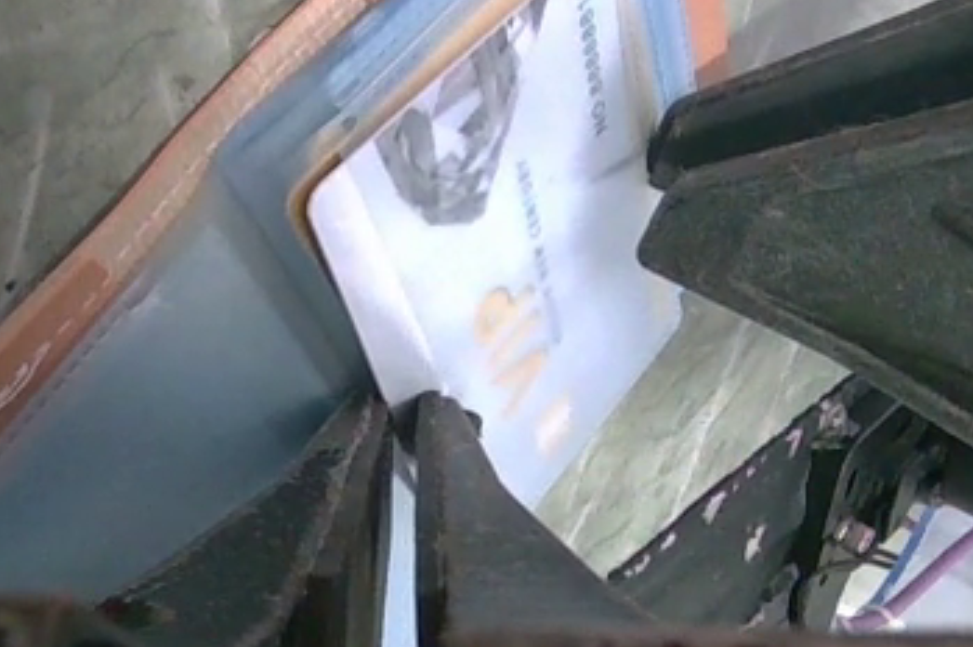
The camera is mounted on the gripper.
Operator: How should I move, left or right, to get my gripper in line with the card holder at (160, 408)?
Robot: Left.
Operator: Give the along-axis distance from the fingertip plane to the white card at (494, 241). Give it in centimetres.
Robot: 2.3 centimeters.
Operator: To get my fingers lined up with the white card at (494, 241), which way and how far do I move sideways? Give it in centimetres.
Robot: Right 0.5 centimeters.
